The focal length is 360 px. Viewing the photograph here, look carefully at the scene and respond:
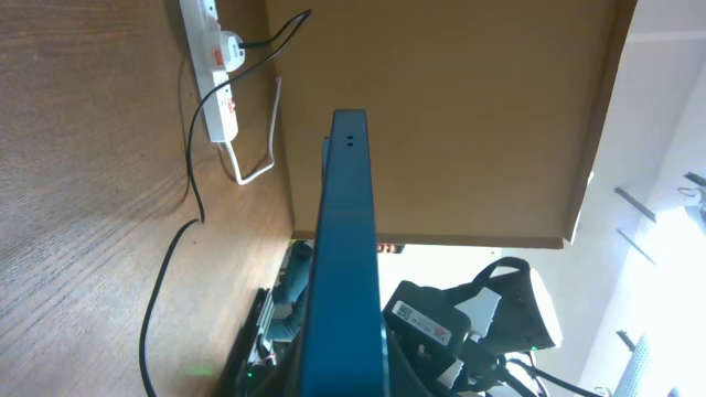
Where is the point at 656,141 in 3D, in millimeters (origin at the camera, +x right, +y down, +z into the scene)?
(1984, -377, 2318)

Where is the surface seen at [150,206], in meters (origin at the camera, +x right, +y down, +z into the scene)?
(-0.220, 0.008, 0.386)

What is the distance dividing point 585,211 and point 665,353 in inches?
43.85

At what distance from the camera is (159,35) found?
40.7 centimetres

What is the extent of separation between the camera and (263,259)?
0.765 metres

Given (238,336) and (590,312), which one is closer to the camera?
(238,336)

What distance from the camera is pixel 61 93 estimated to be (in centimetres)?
27.8

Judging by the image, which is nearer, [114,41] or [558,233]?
[114,41]

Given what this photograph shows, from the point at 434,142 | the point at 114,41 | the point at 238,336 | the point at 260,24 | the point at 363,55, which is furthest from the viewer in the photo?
the point at 434,142

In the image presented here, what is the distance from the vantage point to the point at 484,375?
0.288m

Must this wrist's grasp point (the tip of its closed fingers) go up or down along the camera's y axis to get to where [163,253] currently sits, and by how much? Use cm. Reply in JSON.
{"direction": "down", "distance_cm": 2.8}

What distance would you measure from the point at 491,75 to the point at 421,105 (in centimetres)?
16.7

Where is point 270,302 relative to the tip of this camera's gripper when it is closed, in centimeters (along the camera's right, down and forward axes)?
(-17.4, 18.5, 66.1)

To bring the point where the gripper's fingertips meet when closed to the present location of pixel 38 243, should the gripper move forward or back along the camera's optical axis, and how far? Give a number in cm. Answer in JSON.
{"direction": "forward", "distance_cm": 16.2}

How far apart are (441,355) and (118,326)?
313 millimetres

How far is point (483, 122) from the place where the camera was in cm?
86.4

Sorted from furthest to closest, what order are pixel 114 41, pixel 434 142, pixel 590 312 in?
pixel 590 312 → pixel 434 142 → pixel 114 41

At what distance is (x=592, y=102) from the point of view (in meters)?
0.816

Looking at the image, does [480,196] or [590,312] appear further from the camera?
[590,312]

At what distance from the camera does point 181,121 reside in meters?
0.450

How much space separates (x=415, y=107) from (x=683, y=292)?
2.585 meters

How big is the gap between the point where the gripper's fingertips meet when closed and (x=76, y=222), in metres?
0.299

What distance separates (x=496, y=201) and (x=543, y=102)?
0.896 ft

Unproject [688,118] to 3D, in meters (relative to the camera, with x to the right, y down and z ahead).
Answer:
(2.094, -0.505, 2.217)

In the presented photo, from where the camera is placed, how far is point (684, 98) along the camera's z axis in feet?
7.133

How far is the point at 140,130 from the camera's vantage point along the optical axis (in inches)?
14.66

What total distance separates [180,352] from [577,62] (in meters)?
0.927
